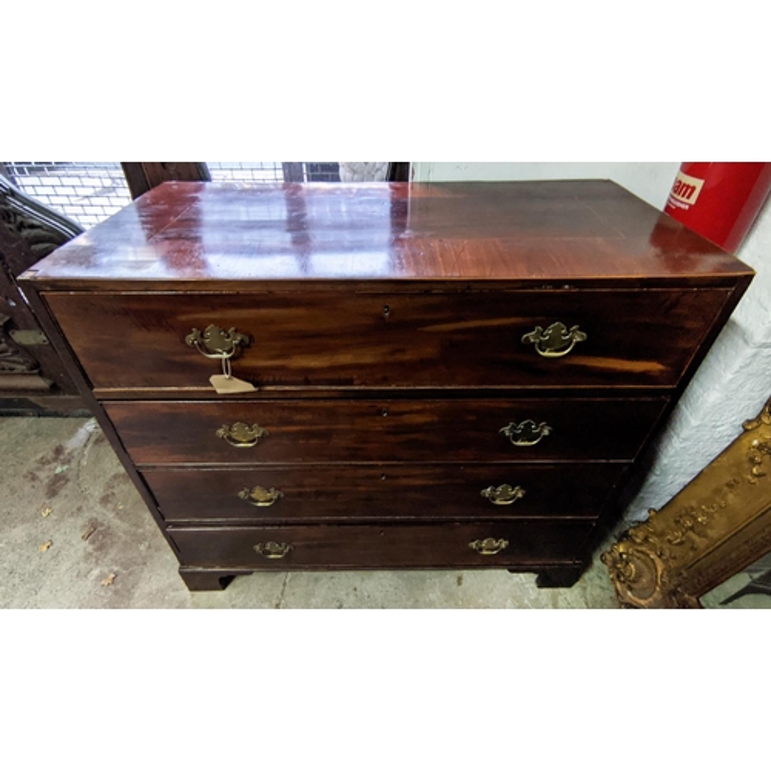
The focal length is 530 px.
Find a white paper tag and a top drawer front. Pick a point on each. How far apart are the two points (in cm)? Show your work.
White paper tag: at (230, 384), depth: about 79.2 cm
Top drawer front: at (389, 340), depth: about 76.2 cm
Offset across the image: about 24.7 cm
Depth offset = 79.2 - 76.2 = 3.0 cm
Total distance = sqrt(offset across the image^2 + depth offset^2) = sqrt(24.7^2 + 3.0^2) = 24.9 cm
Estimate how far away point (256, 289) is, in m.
0.708
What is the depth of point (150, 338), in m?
0.760
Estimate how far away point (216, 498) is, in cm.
98.9
